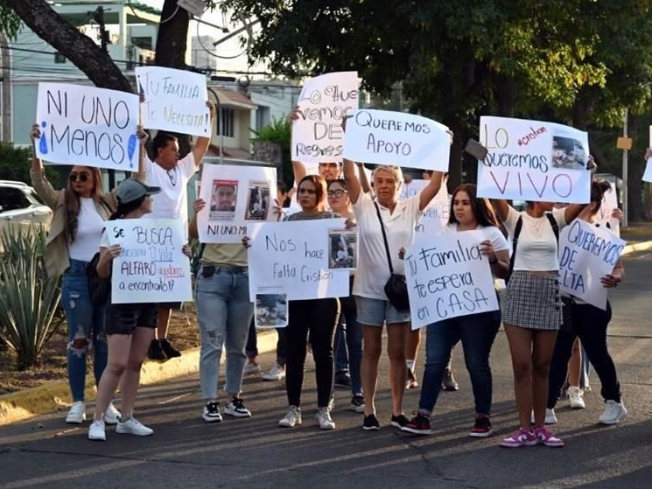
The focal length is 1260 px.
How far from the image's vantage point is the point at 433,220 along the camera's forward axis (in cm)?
1040

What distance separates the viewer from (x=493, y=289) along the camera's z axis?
8.46 meters

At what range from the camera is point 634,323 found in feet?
53.3

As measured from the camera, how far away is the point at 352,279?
9847mm

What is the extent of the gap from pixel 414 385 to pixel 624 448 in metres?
2.84

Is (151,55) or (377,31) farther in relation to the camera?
(151,55)

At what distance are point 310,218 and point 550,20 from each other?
1759cm

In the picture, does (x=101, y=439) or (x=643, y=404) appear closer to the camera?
(x=101, y=439)

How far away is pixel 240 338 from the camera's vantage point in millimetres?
9145

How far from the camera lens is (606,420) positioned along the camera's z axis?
9.00 m

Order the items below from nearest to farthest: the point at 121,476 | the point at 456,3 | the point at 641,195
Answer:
the point at 121,476 < the point at 456,3 < the point at 641,195

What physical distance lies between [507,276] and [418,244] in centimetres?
64

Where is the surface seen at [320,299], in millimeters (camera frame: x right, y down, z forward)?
(-37, 386, 8818)

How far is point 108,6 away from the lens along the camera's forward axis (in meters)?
61.5

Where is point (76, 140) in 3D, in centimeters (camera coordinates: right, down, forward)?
(-177, -74, 898)

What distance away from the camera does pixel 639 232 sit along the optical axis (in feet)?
152

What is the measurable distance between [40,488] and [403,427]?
8.84ft

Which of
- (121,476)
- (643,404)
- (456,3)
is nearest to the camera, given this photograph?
(121,476)

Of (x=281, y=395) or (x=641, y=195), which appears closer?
(x=281, y=395)

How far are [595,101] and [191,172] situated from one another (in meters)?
26.1

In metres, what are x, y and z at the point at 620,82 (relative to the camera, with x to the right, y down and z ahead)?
(7.19, -3.96, 30.76)

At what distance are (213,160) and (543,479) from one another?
47.9m

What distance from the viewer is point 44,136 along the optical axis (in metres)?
8.87
